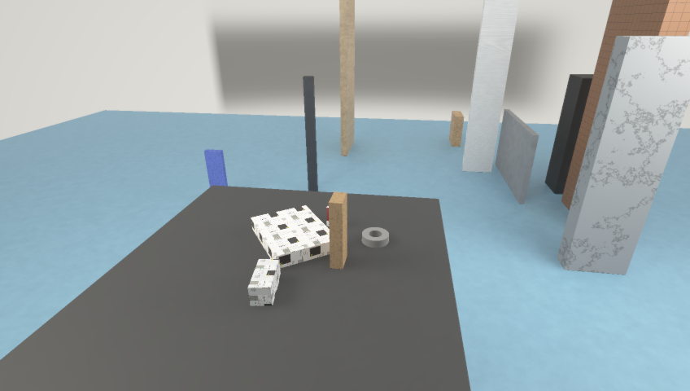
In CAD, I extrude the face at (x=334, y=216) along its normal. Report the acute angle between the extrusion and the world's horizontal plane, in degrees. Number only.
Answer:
0
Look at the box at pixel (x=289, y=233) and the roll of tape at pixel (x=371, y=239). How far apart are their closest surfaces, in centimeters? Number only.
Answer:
6.6
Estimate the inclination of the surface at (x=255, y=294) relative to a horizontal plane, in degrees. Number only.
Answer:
90
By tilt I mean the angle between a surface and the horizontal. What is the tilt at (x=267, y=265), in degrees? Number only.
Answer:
0
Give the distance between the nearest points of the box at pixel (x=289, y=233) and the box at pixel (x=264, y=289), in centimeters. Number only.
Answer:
2.2
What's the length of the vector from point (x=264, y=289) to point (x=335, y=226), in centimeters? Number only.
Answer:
18.4
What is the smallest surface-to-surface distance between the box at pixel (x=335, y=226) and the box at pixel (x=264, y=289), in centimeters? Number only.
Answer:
10.5
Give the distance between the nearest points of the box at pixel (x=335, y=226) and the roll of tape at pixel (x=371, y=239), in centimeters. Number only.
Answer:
6.2
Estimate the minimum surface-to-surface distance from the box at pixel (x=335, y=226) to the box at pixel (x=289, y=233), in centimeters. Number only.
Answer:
0.7
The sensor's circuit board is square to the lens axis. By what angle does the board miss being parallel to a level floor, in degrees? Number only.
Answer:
66
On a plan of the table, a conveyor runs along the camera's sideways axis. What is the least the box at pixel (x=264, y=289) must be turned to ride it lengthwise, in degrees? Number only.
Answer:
89
